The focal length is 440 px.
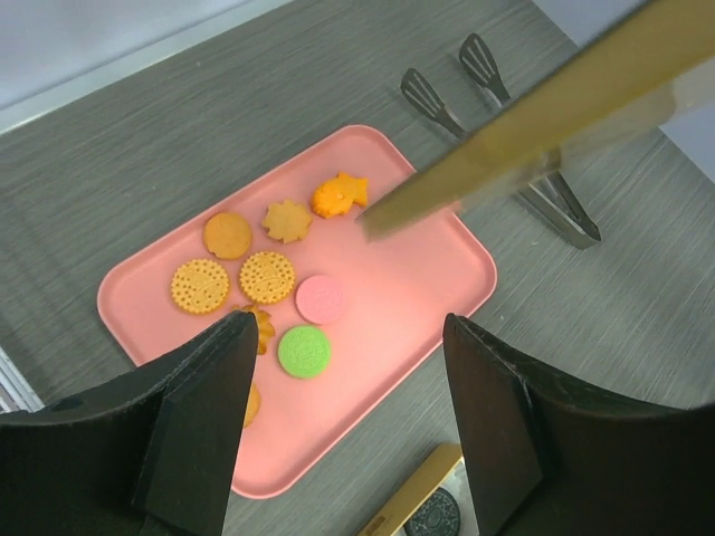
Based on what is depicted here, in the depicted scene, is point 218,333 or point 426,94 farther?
point 426,94

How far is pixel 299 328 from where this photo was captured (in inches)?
14.52

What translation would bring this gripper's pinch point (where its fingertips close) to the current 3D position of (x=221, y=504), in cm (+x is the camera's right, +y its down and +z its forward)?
(-3.2, 4.2, -3.7)

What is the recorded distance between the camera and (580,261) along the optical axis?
0.472 meters

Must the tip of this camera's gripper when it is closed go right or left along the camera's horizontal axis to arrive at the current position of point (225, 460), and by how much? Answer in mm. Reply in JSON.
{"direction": "left", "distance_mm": 32}

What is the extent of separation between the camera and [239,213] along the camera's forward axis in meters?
0.395

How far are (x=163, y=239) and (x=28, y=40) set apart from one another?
20.4cm

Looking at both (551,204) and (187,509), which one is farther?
(551,204)

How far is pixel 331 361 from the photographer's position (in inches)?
14.73

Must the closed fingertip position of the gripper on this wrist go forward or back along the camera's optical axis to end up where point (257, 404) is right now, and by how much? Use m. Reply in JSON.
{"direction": "forward", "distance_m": 0.188}

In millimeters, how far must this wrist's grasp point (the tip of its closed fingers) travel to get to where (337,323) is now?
239

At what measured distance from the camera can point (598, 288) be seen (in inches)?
18.35

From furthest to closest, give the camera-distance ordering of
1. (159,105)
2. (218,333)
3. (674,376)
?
(674,376)
(159,105)
(218,333)

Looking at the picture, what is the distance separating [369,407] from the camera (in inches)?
14.13

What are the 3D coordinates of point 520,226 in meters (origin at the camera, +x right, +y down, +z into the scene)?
(0.173, -0.047, 0.468)

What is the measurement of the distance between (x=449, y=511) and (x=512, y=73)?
490 mm

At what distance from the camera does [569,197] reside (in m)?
0.469

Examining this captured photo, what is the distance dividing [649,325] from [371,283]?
1.020ft

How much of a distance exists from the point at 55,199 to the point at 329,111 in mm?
265

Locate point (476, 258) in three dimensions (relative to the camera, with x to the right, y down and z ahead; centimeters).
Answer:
(11.8, -1.2, 43.8)

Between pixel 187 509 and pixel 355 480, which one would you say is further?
pixel 355 480

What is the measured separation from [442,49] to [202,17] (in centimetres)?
27.4

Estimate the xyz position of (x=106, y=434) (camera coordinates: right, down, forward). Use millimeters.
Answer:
(-35, 23, 60)

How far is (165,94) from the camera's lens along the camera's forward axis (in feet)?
1.379

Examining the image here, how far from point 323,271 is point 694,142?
0.523m

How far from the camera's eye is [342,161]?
0.438m

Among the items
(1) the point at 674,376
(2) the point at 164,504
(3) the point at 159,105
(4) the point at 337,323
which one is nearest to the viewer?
(2) the point at 164,504
